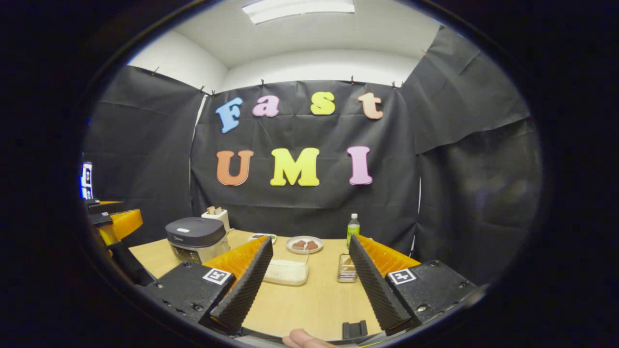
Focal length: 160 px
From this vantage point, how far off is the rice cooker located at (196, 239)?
35.3 cm

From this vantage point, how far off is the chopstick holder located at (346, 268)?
42.5 cm

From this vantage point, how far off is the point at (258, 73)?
132.4 cm

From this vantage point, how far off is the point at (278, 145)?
113.1 cm

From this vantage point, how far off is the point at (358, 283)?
40.4 cm

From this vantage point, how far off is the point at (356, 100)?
115.1 cm

